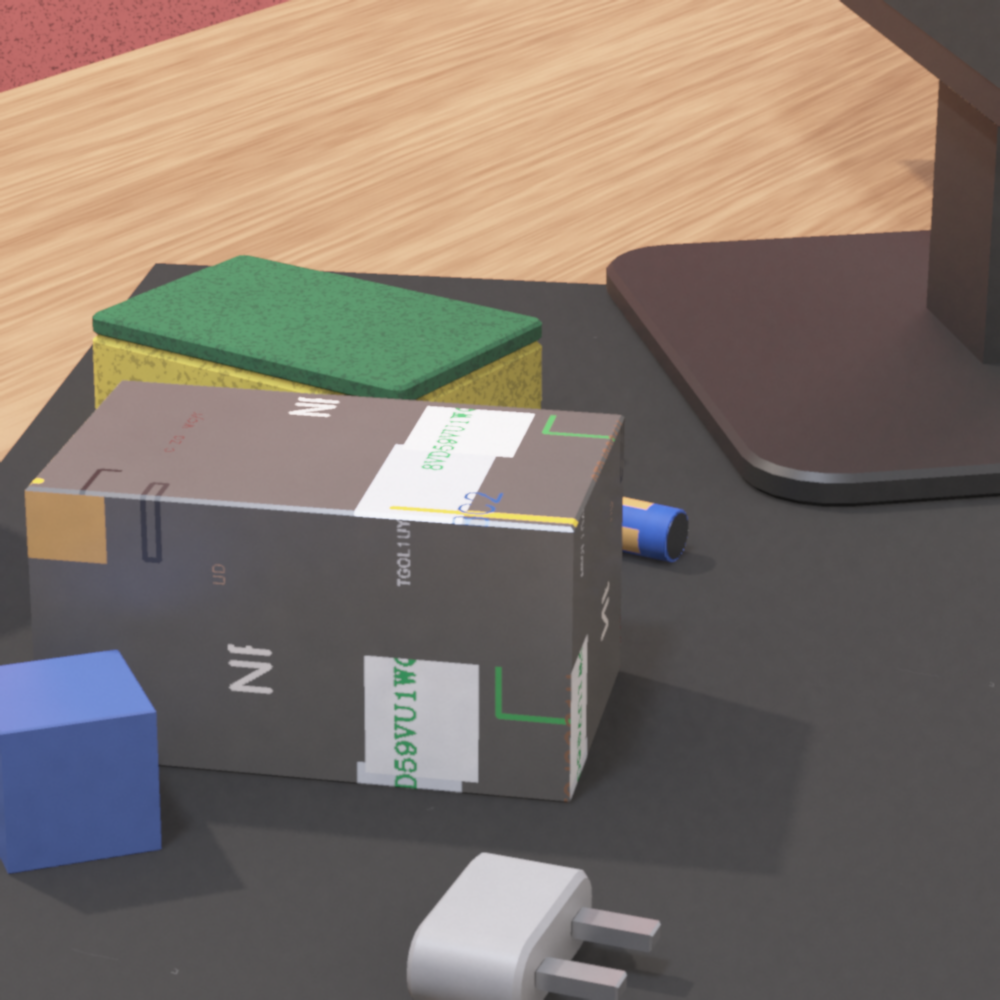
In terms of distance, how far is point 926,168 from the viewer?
1.239 meters

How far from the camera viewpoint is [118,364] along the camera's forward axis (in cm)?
94.8

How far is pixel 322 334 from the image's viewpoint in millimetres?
933

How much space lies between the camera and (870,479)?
91.4cm

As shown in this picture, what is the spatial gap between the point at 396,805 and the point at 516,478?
79 mm

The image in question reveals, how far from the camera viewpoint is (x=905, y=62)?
4.557ft

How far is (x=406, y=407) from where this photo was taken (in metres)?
0.794

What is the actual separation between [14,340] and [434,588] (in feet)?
1.156

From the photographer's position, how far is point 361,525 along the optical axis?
0.732m

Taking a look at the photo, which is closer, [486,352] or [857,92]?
[486,352]

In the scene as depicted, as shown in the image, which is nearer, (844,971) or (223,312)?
(844,971)

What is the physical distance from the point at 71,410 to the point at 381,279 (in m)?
0.156

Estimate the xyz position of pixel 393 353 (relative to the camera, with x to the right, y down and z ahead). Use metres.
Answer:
(-0.030, -0.041, 0.918)

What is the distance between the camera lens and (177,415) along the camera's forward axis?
78.8 cm

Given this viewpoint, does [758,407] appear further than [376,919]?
Yes

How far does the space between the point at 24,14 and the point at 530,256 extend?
237.9cm

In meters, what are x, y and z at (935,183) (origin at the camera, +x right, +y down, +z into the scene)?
(0.136, -0.099, 1.031)
